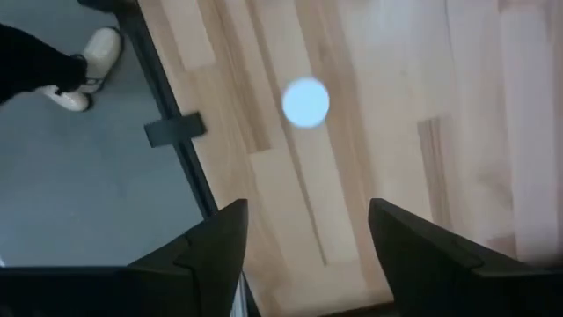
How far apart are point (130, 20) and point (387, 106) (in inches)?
10.40

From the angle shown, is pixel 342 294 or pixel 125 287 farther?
pixel 342 294

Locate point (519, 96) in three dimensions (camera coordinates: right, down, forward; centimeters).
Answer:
(23.3, -6.3, 27.8)

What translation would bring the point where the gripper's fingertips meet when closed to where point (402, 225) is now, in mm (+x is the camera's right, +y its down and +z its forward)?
(24, 0, -28)

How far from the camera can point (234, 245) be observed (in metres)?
0.085

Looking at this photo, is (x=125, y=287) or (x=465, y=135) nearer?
(x=125, y=287)

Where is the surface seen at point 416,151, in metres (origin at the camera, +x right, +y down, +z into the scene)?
(0.140, -0.010, 0.299)

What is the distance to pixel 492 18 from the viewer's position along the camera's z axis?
0.259 meters

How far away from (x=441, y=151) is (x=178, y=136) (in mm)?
275

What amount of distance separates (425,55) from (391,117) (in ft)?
0.215

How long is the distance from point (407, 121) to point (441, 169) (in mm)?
66

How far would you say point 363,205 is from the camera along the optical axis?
0.321 metres

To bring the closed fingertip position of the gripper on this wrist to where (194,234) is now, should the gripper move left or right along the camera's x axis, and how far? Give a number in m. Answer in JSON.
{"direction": "left", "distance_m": 0.034}

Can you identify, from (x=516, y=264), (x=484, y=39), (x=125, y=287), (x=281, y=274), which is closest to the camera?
(x=125, y=287)

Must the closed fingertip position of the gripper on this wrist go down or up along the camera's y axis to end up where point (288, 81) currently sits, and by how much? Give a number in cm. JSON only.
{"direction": "up", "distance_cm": 9.7}

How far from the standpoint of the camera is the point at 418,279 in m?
0.074

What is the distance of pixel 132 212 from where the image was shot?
908 millimetres

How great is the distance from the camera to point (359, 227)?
329mm

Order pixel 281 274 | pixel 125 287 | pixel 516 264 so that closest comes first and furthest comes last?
pixel 125 287, pixel 516 264, pixel 281 274

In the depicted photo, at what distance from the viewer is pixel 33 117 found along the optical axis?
84.0 centimetres

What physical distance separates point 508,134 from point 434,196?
0.315ft

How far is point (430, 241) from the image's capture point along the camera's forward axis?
6.9cm

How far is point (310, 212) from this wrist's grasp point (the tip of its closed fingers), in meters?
0.222

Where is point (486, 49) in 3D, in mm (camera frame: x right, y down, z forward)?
(193, -105, 267)

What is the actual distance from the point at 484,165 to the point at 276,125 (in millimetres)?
224

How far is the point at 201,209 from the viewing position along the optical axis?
33.1 cm

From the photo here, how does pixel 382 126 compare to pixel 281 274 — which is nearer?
pixel 382 126
